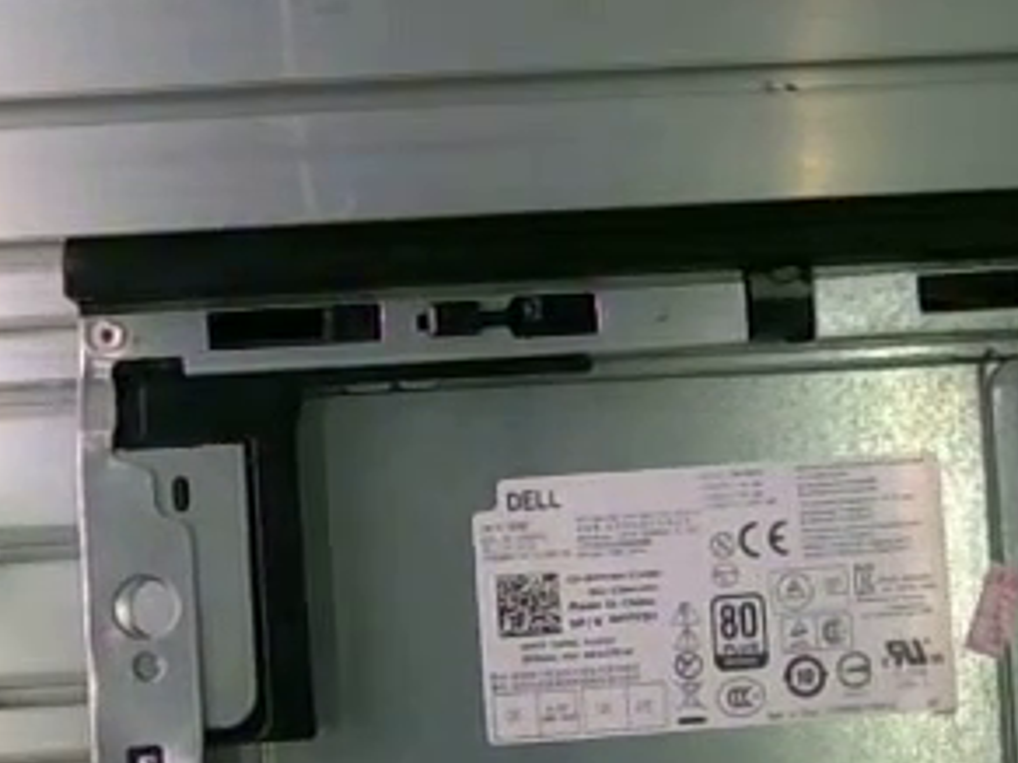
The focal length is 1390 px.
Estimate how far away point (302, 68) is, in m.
0.387
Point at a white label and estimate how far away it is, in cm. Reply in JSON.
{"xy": [659, 600], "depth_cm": 22.4}
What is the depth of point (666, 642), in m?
0.224
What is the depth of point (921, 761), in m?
0.225
